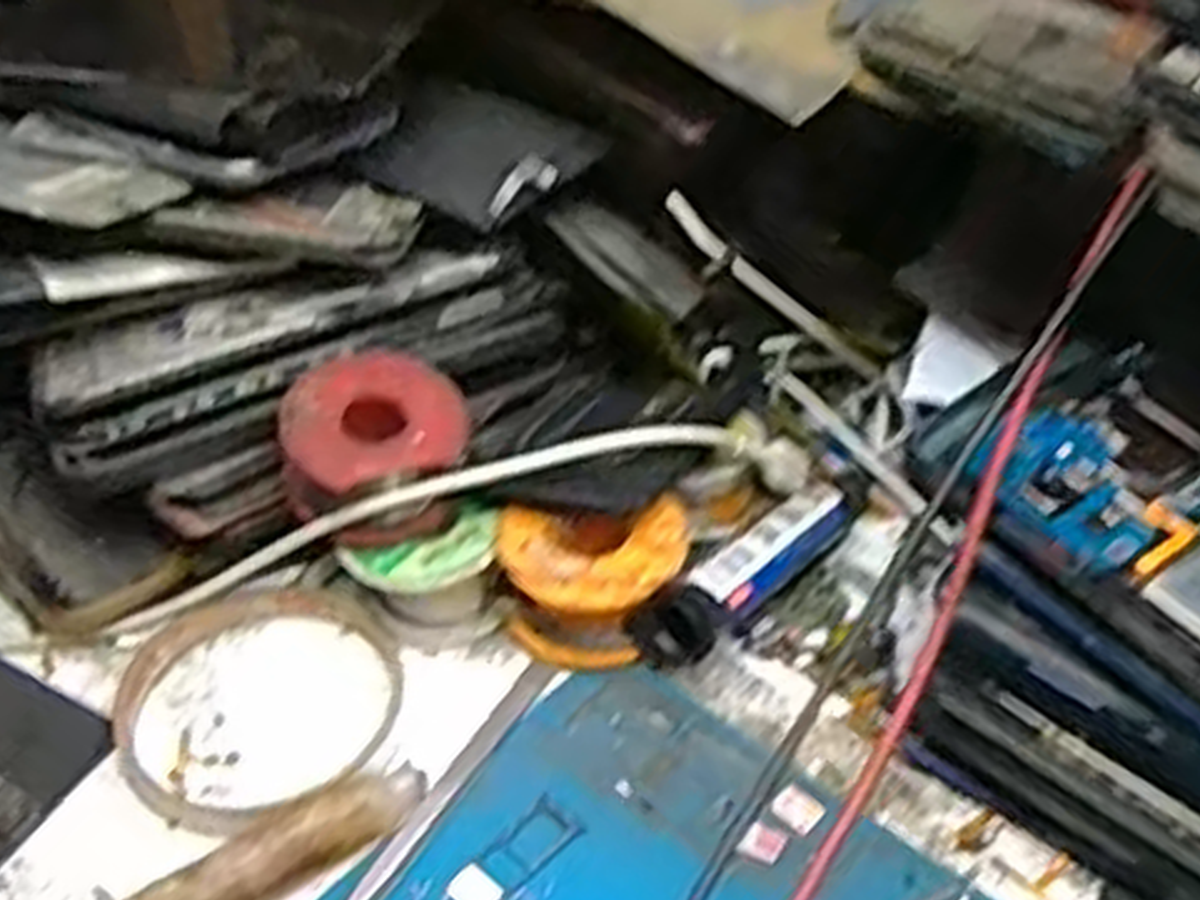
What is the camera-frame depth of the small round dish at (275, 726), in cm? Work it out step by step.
Edges: (120, 769), (389, 635)
Actual span across the view ≈ 8.7 cm
Span in the image = √((389 - 120)² + (769 - 635)²) = 301 px
Focal length ≈ 1420 px
Depth = focal length × actual span / span in the image = 1420 × 8.7 / 301 = 41.0 cm
